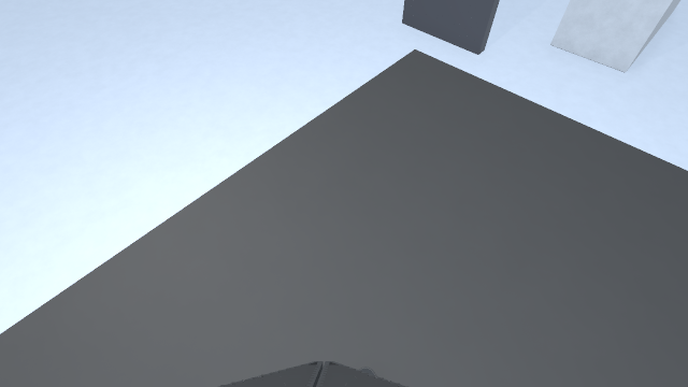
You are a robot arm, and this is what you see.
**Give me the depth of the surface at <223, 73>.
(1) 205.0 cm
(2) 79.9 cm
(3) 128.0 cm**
(1)

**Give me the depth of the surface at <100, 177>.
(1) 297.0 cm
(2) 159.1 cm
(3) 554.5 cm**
(2)

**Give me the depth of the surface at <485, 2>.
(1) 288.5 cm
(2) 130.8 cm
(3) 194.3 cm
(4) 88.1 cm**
(3)

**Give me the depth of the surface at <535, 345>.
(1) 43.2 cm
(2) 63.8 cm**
(1)

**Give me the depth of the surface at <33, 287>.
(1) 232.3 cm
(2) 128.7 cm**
(2)

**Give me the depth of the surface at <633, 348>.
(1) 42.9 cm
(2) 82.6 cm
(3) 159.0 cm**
(1)

